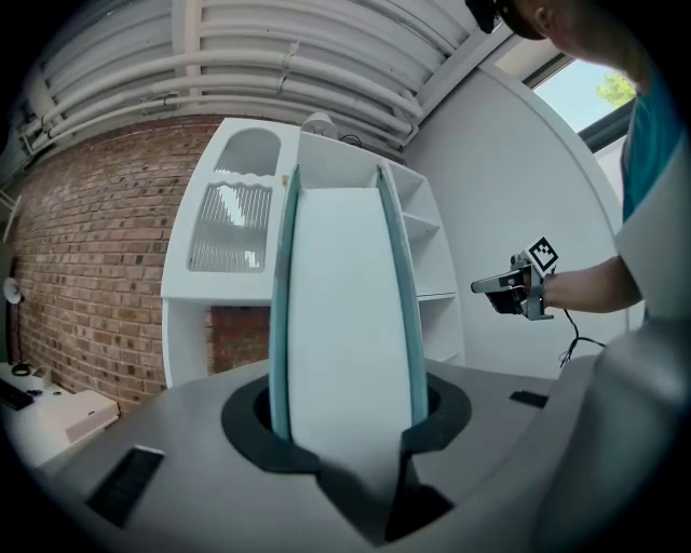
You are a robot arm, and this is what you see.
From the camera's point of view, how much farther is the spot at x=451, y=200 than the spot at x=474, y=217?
Roughly 13.3 cm farther from the camera.

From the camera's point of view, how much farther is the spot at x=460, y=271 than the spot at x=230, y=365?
Roughly 42.4 cm farther from the camera.

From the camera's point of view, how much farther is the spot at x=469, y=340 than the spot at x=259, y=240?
Roughly 48.1 cm farther from the camera.

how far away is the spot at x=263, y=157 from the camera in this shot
It's about 40.9 cm away.

